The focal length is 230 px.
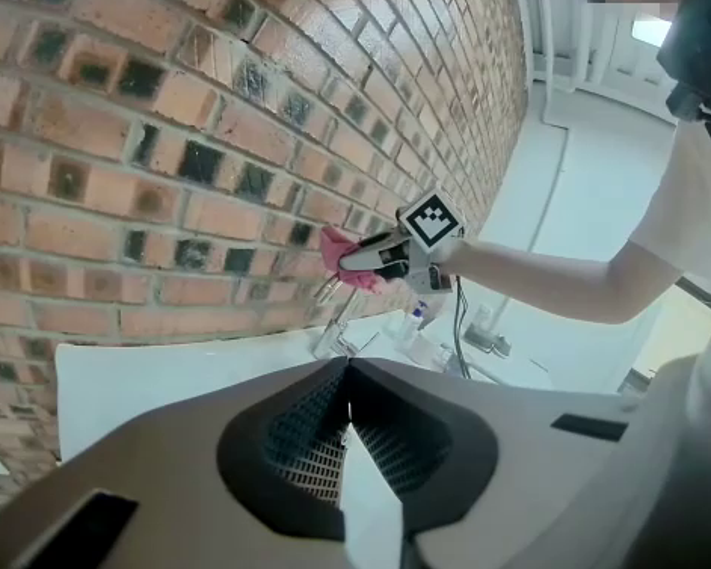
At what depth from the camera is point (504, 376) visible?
3.306 ft

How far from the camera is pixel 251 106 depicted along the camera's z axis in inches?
8.32

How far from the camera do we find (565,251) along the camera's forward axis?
119.7 centimetres

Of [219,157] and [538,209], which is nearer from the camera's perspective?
[219,157]

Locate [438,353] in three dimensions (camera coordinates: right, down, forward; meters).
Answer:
(0.282, 0.244, 0.760)

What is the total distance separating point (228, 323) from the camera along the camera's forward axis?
385 millimetres

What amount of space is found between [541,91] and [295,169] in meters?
2.175

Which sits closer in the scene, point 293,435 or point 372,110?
point 293,435

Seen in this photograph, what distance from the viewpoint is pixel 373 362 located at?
0.105 metres

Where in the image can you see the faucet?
(325,326)

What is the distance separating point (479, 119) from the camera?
0.658 metres

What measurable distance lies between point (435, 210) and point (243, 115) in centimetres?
27.3

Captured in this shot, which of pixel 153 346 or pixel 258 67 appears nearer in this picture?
pixel 258 67

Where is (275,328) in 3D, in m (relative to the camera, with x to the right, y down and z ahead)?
(-0.172, 0.098, 0.483)

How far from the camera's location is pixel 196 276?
29.5 cm

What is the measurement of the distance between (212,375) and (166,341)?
92 millimetres

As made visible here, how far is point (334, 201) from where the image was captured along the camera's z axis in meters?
0.401

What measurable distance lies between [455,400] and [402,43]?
1.748ft
